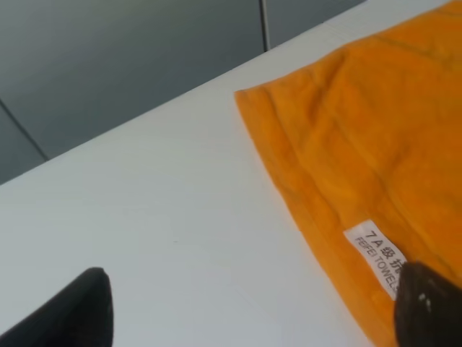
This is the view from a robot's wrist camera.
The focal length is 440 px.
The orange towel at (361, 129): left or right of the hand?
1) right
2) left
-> 1
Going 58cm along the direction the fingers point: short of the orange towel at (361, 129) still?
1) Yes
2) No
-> 2
